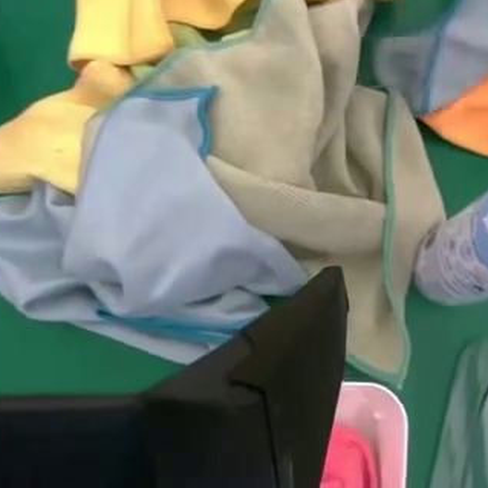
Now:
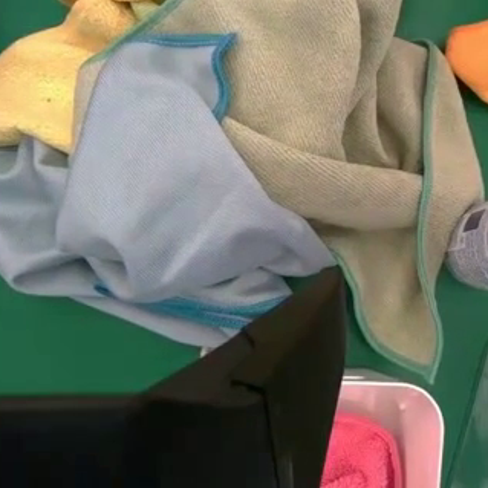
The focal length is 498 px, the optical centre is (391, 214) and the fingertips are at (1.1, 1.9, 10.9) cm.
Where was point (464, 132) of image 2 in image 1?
[424, 164]
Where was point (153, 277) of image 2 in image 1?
[147, 294]
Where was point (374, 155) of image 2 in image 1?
[343, 187]
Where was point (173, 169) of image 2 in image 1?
[163, 200]
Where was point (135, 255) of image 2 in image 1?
[131, 275]
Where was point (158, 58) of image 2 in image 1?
[152, 110]
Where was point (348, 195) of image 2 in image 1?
[318, 219]
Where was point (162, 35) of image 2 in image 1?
[156, 91]
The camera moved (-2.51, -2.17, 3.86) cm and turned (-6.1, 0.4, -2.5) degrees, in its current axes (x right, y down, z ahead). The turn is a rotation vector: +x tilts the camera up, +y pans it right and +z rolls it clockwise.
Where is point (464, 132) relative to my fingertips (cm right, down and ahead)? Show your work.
In image 1: (424, 164)
Lens distortion: small
Without the rotation = (424, 164) rotated by (6.1, -0.4, 2.5) degrees = (424, 111)
Shift in x = 424 - 464 = -40 px
Pixels from centre = 424 - 391 = 33 px
Depth = (focal length * move right - pixels from centre * move ahead) / shift = (498 * (-2.51) - 33 * 3.86) / (-40) = (-1249.98 - 127.38) / (-40) = -1377.36 / (-40) = 34.4 cm
Right of the camera = (x - centre x) * depth / focal length = (464 - 391) * 34.4 / 498 = 5.0 cm
Down from the camera = (y - centre y) * depth / focal length = (132 - 214) * 34.4 / 498 = -5.7 cm
Offset = (right, down, depth) - fingertips = (5.0, -5.7, 34.4) - (1.1, 1.9, 10.9) = (3.9, -7.6, 23.5) cm
Is that point where the fingertips would close? no
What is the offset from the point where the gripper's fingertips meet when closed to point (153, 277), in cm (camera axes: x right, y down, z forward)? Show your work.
In image 1: (147, 294)
Lens distortion: small
Without the rotation = (147, 294) rotated by (6.1, -0.4, 2.5) degrees = (143, 230)
Shift in y = 230 - 277 = -47 px
Pixels from centre = 230 - 214 = 16 px
Depth = (focal length * move down - pixels from centre * move ahead) / shift = (498 * (-2.17) - 16 * 3.86) / (-47) = (-1080.66 - 61.76) / (-47) = -1142.42 / (-47) = 24.3 cm
Right of the camera = (x - centre x) * depth / focal length = (153 - 391) * 24.3 / 498 = -11.6 cm
Down from the camera = (y - centre y) * depth / focal length = (277 - 214) * 24.3 / 498 = 3.1 cm
Offset = (right, down, depth) - fingertips = (-11.6, 3.1, 24.3) - (1.1, 1.9, 10.9) = (-12.7, 1.2, 13.4) cm
Is that point where the fingertips would close? no
